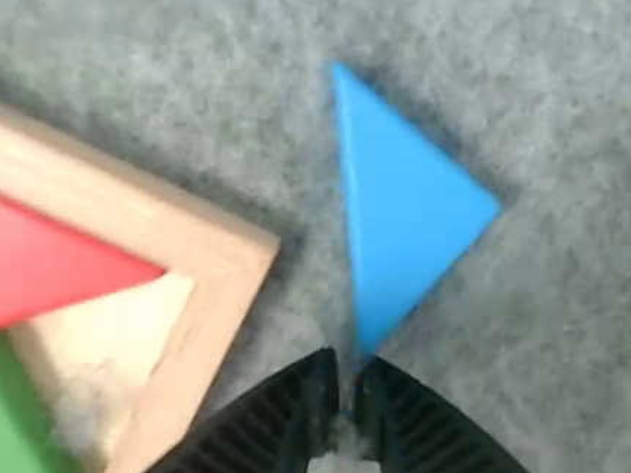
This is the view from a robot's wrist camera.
Tell me how far into the scene the blue triangle at pixel [405, 203] sits, measured from the camera. I need it in centimetres. about 10.5 centimetres
the depth at the spot at [121, 5] in centimetres? about 10.5 centimetres
Roughly how far is the spot at [30, 243] from the blue triangle at pixel [405, 203] in the actual scene in centimetres? about 5.8 centimetres
